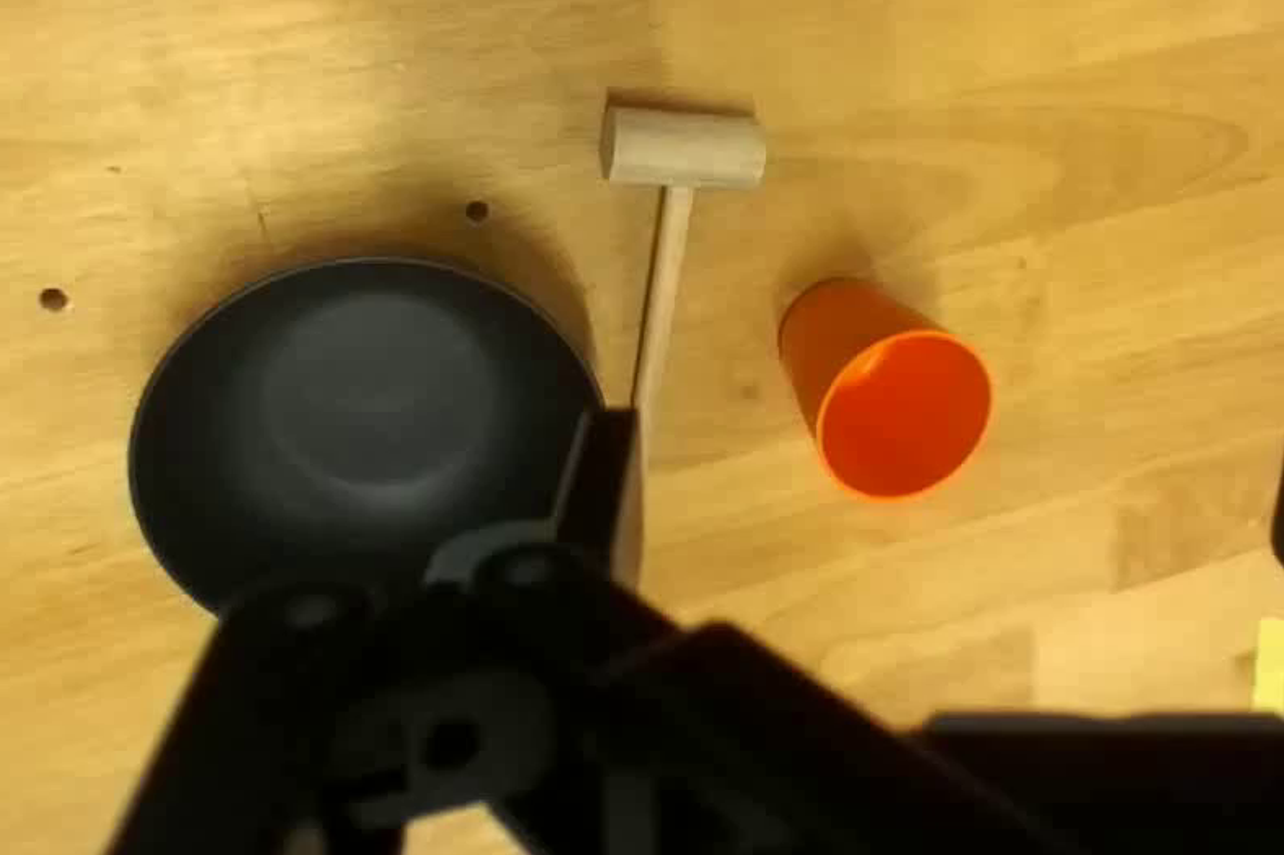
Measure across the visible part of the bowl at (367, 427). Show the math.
True span ≈ 16.9 cm
Opposite edges: (129, 465), (593, 384)
Apparent span = √((593 - 129)² + (465 - 384)²) = 471 px
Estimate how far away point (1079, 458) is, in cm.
63.0
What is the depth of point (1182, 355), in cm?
62.2
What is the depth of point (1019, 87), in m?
0.54
